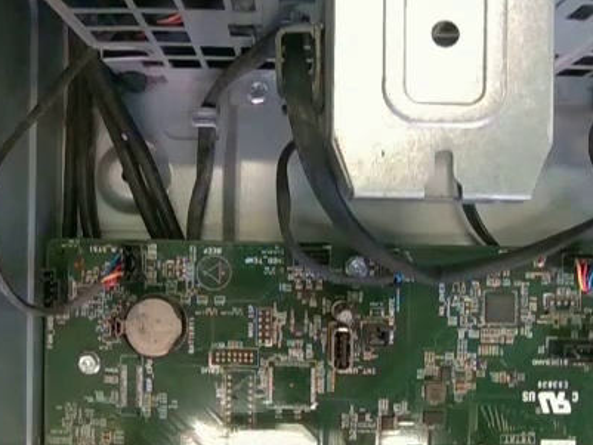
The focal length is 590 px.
<question>For the board at (303, 382) and the spot at pixel (249, 12), whose distance to the camera is larger?</question>
<answer>Ranking the board at (303, 382) and the spot at pixel (249, 12) by depth, the farther comes out as the board at (303, 382).</answer>
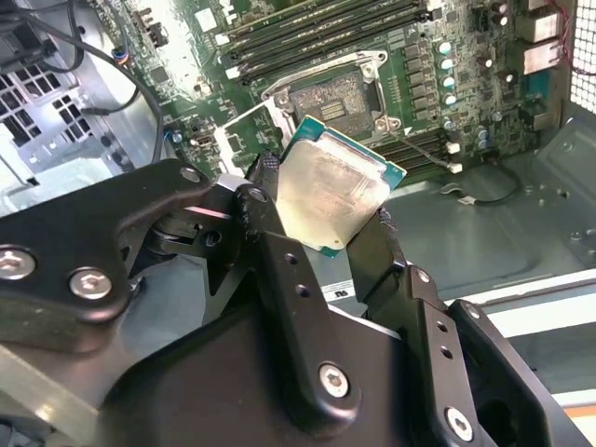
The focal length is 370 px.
<question>For the spot at pixel (137, 25) and the cpu cover at (252, 135), whose distance to the camera is larger?</question>
<answer>Ranking the spot at pixel (137, 25) and the cpu cover at (252, 135) by depth, the farther comes out as the cpu cover at (252, 135).</answer>
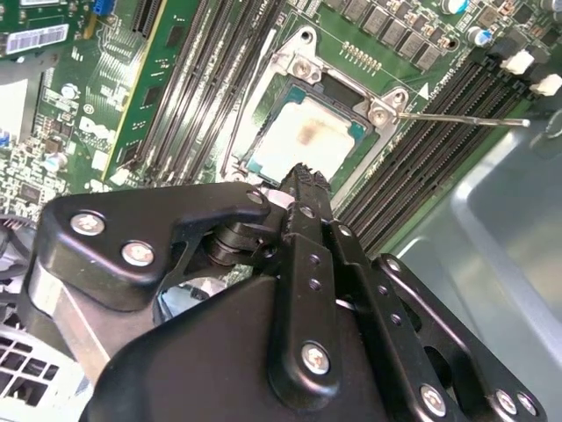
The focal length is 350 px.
<question>For the spot at pixel (176, 387) and the spot at pixel (184, 177), whose distance to the camera is larger?</question>
<answer>Ranking the spot at pixel (176, 387) and the spot at pixel (184, 177) by depth, the farther comes out as the spot at pixel (184, 177).</answer>
